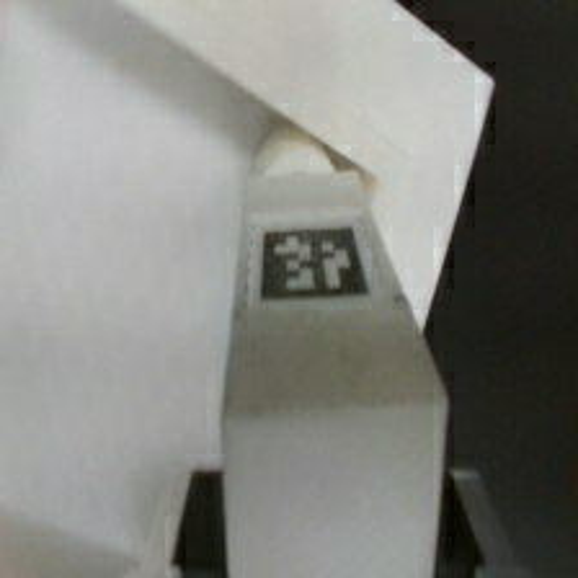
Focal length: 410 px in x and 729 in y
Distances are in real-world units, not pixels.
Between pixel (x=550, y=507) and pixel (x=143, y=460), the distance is 19 centimetres.
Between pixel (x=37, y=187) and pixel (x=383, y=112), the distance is 12 centimetres.
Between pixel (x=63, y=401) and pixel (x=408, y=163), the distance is 14 centimetres.
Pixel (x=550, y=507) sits 20 centimetres from the camera.
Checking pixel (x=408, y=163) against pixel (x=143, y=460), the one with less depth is pixel (x=408, y=163).
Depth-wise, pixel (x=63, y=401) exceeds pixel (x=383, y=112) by 4 centimetres.
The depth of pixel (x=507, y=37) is 15 centimetres.
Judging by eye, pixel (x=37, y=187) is 14 centimetres from the camera.
